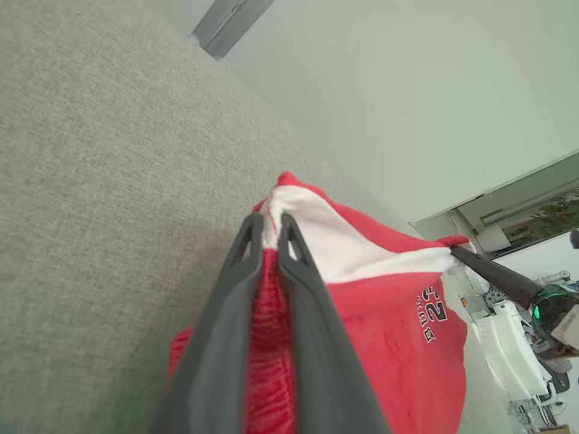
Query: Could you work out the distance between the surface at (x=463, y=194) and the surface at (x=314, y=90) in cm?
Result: A string stretched from the surface at (x=463, y=194) to the surface at (x=314, y=90) would measure 72.4 centimeters.
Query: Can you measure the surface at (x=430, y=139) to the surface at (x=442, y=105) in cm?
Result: The estimated distance from the surface at (x=442, y=105) to the surface at (x=430, y=139) is 11.2 centimeters.
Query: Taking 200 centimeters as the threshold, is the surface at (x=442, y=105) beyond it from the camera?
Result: No
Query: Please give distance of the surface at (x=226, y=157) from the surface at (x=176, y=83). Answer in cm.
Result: The vector from the surface at (x=226, y=157) to the surface at (x=176, y=83) has a length of 6.1 centimeters.
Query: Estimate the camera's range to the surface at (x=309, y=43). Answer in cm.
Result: The surface at (x=309, y=43) lies at roughly 56.7 centimeters from the camera.
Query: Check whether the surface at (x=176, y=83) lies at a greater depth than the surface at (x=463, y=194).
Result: No
